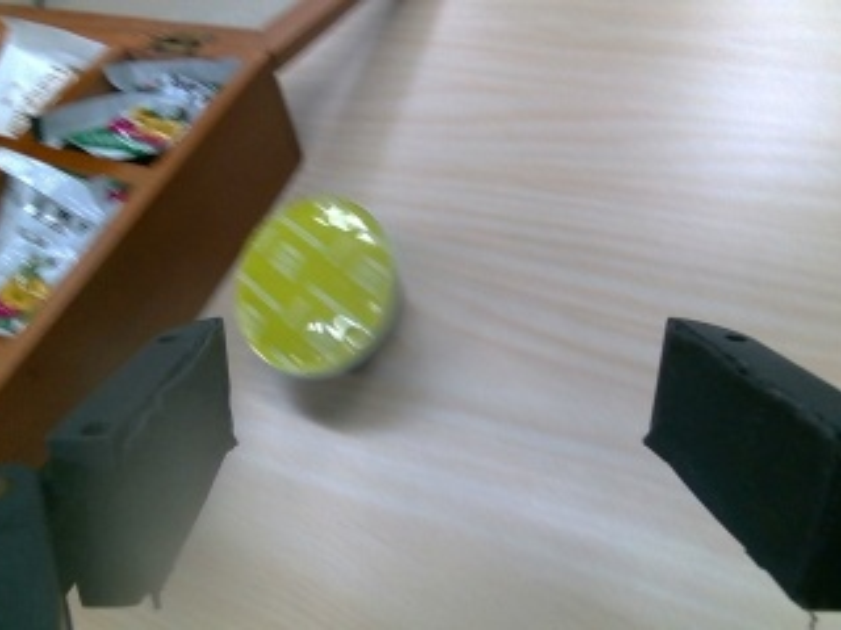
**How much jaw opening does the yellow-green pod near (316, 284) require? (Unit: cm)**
5.0 centimeters.

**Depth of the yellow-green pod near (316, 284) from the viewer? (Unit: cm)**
17.0 centimeters.

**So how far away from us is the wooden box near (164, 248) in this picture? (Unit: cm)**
18.1 centimeters.

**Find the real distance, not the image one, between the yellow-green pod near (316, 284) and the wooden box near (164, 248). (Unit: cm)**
5.2 centimeters.

